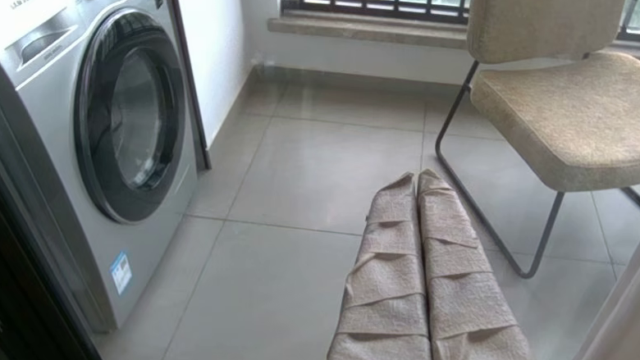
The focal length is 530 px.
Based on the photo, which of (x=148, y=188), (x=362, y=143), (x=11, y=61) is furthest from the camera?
(x=362, y=143)

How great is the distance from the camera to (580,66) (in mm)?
1513

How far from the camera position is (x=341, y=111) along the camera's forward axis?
6.246 feet

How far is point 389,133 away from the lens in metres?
1.816

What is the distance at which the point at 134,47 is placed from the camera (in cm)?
112.8

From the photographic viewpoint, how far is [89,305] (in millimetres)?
1130

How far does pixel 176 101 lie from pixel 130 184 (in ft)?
0.882

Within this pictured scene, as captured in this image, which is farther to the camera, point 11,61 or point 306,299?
point 306,299

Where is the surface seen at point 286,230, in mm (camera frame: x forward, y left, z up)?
(1509, 86, -146)

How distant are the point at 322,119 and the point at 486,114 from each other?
2.066ft

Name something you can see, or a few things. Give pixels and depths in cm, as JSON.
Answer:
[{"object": "silver washing machine", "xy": [90, 108], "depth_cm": 101.7}]

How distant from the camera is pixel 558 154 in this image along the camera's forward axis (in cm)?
115.3

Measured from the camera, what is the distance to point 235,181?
1660 mm

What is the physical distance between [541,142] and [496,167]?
0.507m

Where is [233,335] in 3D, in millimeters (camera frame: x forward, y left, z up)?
(1264, 199, -372)

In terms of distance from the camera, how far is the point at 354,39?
1929 mm

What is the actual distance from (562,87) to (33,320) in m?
1.328

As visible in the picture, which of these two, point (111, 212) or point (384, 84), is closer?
point (111, 212)
